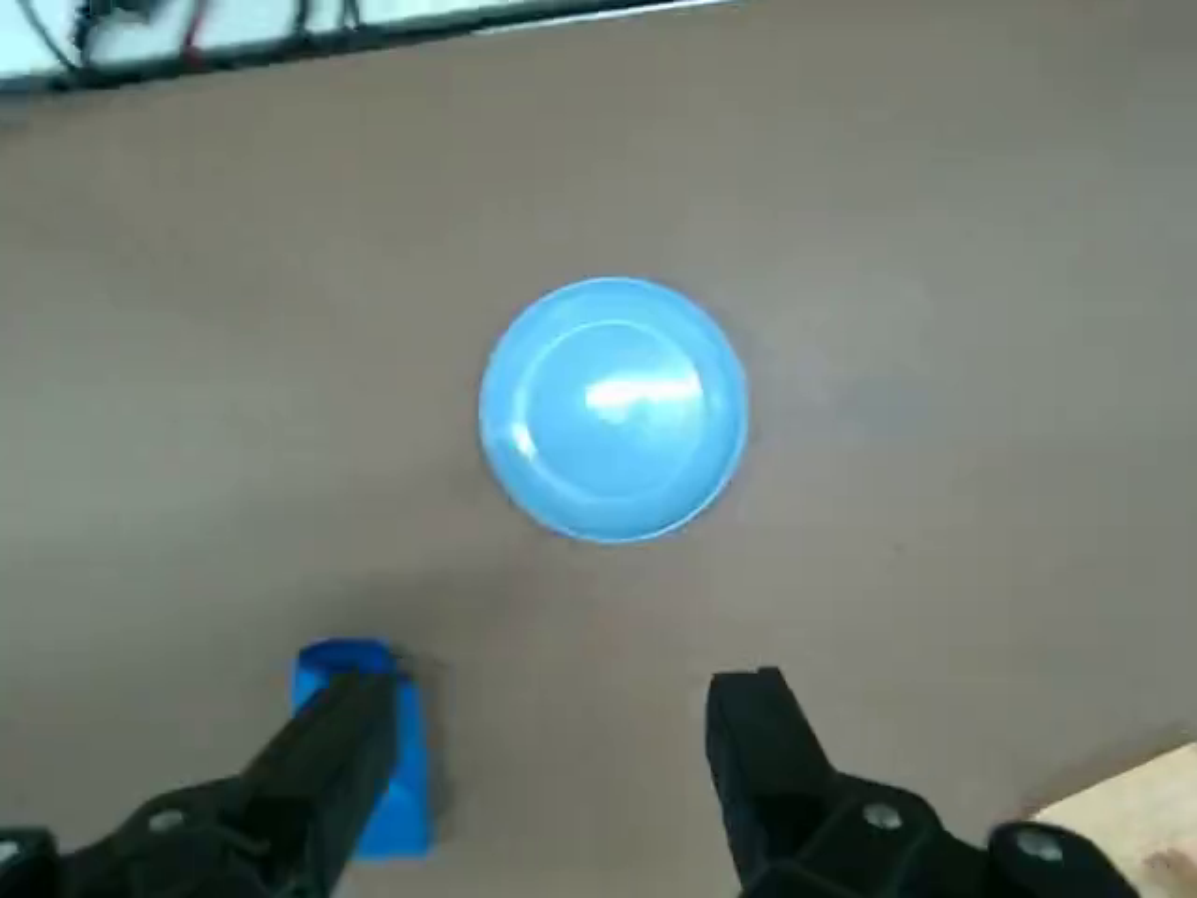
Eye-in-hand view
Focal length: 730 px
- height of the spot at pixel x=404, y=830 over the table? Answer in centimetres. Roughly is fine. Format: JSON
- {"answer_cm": 2}
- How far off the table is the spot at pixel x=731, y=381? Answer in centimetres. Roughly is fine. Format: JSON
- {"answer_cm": 2}
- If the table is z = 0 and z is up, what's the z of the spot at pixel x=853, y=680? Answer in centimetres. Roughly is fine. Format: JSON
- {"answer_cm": 0}
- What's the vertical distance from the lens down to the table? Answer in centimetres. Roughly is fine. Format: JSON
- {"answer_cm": 56}
